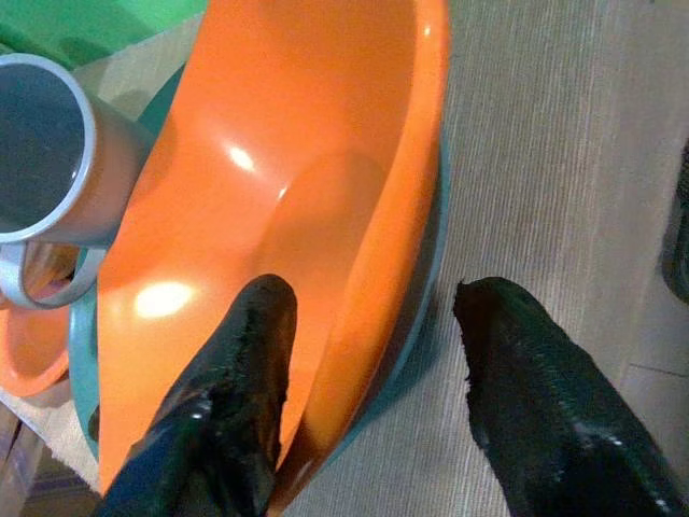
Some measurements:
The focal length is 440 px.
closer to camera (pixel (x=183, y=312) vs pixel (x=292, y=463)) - Pixel (x=292, y=463).
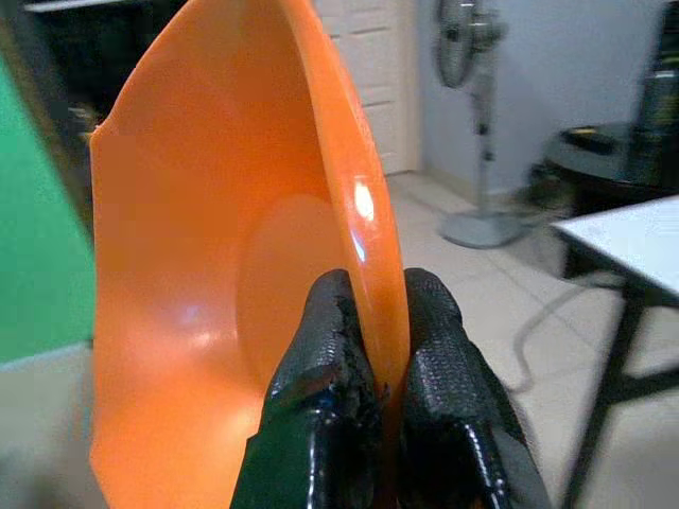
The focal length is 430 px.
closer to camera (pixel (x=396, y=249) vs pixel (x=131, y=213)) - Pixel (x=396, y=249).
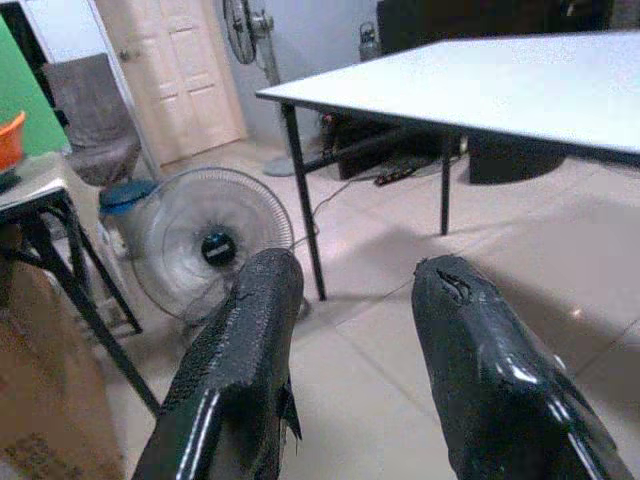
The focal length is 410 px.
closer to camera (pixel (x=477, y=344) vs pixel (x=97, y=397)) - Pixel (x=477, y=344).
